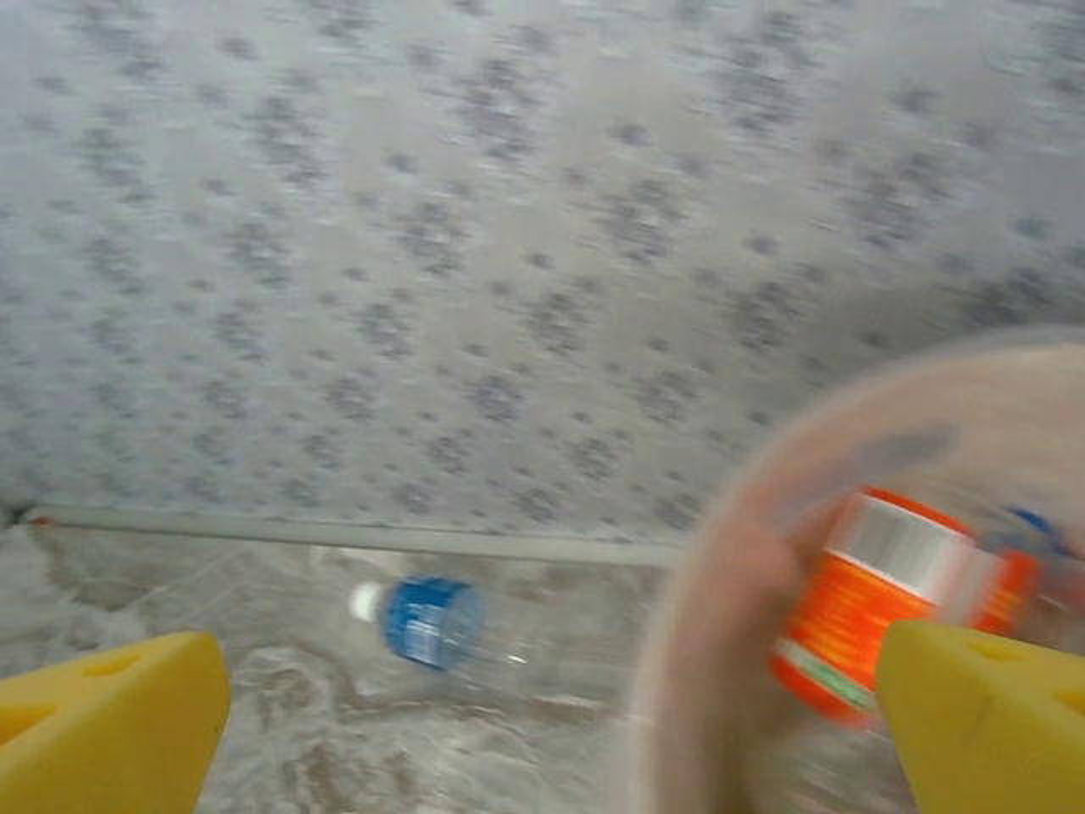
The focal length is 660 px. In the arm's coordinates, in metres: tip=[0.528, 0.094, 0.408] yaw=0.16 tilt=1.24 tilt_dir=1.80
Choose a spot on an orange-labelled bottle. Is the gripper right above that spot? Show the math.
Orange-labelled bottle: pixel (865, 602)
Spot straight below the gripper: below the picture
Error right in the picture ≈ 0.079 m
Error up in the picture ≈ 0.066 m
Picture right, in the arm's axes = (cos(yaw), sin(yaw)) = (cos(0.16), sin(0.16)) = (0.987, 0.159)
Picture up, in the arm's axes = (-sin(yaw), cos(yaw)) = (-0.159, 0.987)
Move = error right × picture right + error up × picture up = 0.079 × (0.987, 0.159) + 0.066 × (-0.159, 0.987) = (0.067, 0.078) m
Goal = tip + move = (0.528, 0.094) + (0.067, 0.078) = (0.595, 0.172) m
Length of the move = √(0.067² + 0.078²) = 0.103 m
Lined up (within 0.02 m)? 0.103 ≥ 0.02, so no
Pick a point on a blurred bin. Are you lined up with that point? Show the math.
Blurred bin: pixel (746, 560)
Spot straight below the gripper: below the picture
Error right in the picture ≈ 0.042 m
Error up in the picture ≈ 0.071 m
Picture right, in the arm's axes = (cos(yaw), sin(yaw)) = (cos(0.16), sin(0.16)) = (0.987, 0.159)
Picture up, in the arm's axes = (-sin(yaw), cos(yaw)) = (-0.159, 0.987)
Move = error right × picture right + error up × picture up = 0.042 × (0.987, 0.159) + 0.071 × (-0.159, 0.987) = (0.030, 0.077) m
Goal = tip + move = (0.528, 0.094) + (0.030, 0.077) = (0.558, 0.171) m
Length of the move = √(0.030² + 0.077²) = 0.083 m
Lined up (within 0.02 m)? 0.083 ≥ 0.02, so no
